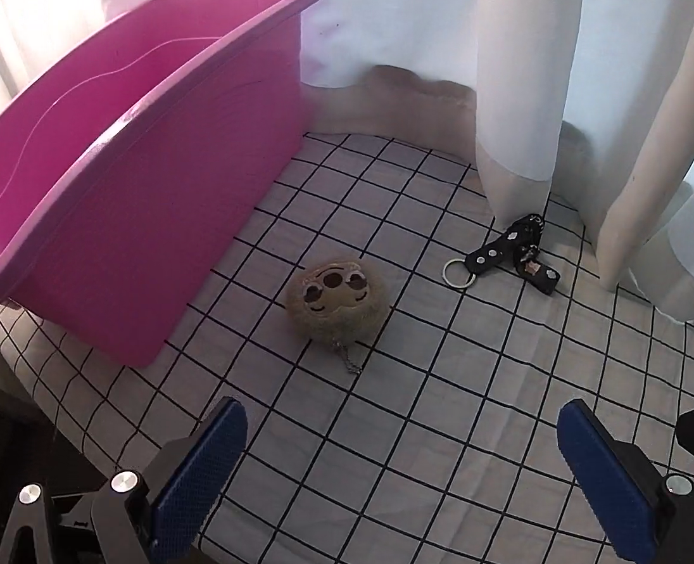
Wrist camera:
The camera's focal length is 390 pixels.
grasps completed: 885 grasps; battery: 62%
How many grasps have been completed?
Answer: 885 grasps
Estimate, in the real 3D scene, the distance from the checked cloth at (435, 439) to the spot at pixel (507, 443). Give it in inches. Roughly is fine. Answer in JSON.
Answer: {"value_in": 2}
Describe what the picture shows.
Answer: A gripper with blue pads reaches toward a fuzzy plush face, with a black studded strap keychain and a pink tub nearby and pale curtains behind.
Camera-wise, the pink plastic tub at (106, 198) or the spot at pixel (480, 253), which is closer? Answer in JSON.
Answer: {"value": "pink plastic tub at (106, 198)"}
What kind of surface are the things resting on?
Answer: A white cloth with a black grid pattern
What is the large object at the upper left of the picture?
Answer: It is a pink plastic tub.
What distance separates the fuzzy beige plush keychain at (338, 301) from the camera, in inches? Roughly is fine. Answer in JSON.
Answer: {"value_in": 11}
